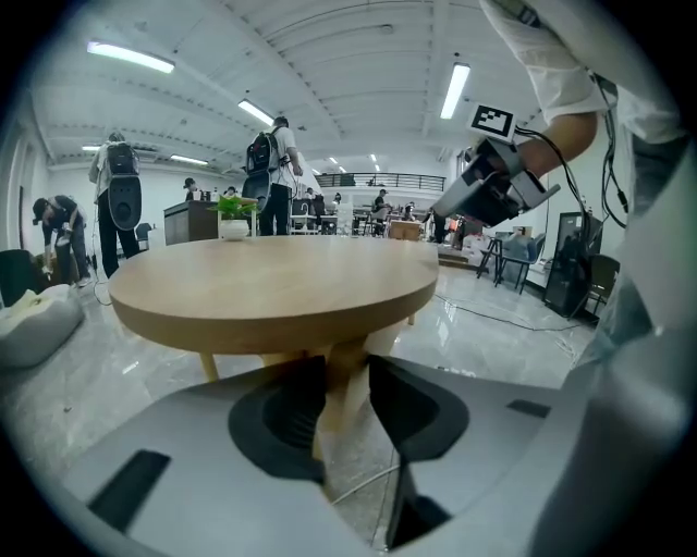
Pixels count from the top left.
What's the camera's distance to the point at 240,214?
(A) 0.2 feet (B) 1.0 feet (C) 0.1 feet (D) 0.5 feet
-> B
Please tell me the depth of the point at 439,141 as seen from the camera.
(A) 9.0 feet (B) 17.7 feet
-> A
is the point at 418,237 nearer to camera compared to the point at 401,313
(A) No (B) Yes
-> A
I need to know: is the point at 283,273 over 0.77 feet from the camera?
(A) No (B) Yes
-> A
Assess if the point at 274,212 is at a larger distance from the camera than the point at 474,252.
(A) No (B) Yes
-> A
